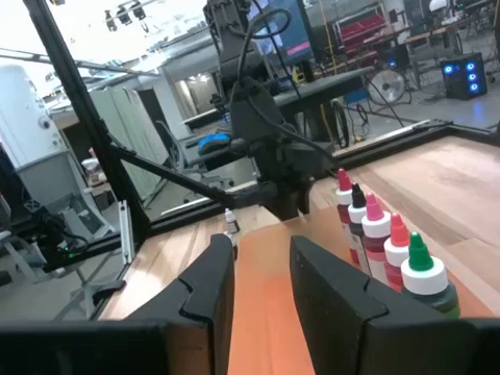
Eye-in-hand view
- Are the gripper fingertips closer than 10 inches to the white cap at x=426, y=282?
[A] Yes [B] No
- A
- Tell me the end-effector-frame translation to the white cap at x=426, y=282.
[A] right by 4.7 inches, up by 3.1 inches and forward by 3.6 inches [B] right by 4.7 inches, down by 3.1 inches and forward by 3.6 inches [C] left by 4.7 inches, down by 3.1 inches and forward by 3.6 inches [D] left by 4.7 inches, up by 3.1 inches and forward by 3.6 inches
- B
